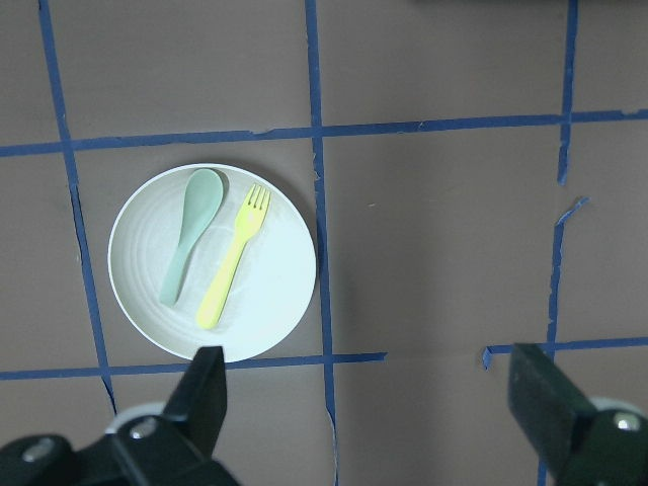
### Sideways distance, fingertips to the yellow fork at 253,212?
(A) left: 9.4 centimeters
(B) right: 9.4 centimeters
A

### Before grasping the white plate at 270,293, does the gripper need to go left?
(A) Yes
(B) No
A

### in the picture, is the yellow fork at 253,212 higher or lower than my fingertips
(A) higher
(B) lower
A

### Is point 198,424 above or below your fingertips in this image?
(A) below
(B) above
A

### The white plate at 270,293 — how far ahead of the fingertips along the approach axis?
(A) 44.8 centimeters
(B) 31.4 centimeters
B

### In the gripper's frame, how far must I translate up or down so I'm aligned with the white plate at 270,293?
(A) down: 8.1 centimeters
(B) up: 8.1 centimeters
A

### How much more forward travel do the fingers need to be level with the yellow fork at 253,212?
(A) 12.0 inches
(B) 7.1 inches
A

